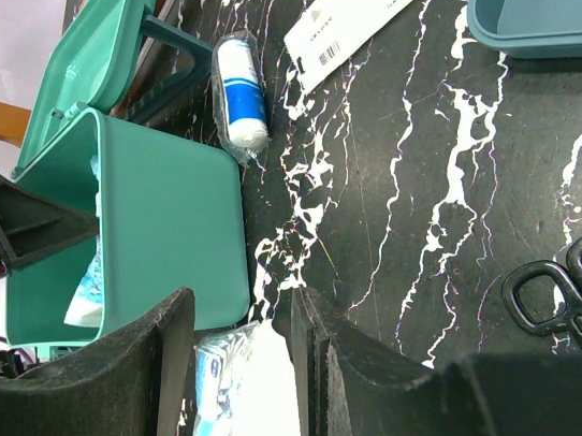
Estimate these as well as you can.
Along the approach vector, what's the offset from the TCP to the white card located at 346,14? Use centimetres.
Along the gripper's pointing direction, the white card located at 346,14 lies ahead of the fingertips by 21.7 centimeters.

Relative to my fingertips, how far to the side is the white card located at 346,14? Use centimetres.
The arm's lateral step to align the jaws with the white card located at 346,14 is 6.7 centimeters right.

